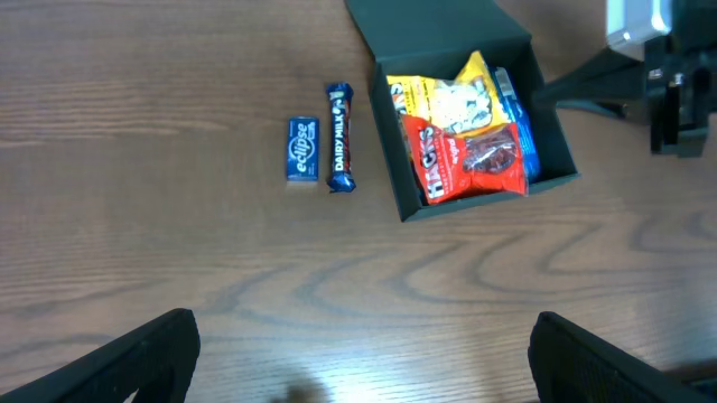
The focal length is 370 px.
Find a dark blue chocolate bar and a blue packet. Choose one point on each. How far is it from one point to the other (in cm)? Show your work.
Dark blue chocolate bar: pixel (340, 91), depth ~ 46.5 cm
Blue packet: pixel (303, 138), depth ~ 44.9 cm
Offset across the image ~ 7.7 cm
Depth offset = 46.5 - 44.9 = 1.6 cm
Total distance = sqrt(offset across the image**2 + depth offset**2) = sqrt(7.7**2 + 1.6**2) = 7.9 cm
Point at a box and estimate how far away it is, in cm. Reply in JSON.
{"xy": [424, 34], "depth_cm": 45.4}
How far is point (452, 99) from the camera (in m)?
0.441
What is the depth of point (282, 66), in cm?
49.3
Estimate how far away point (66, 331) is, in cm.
39.7
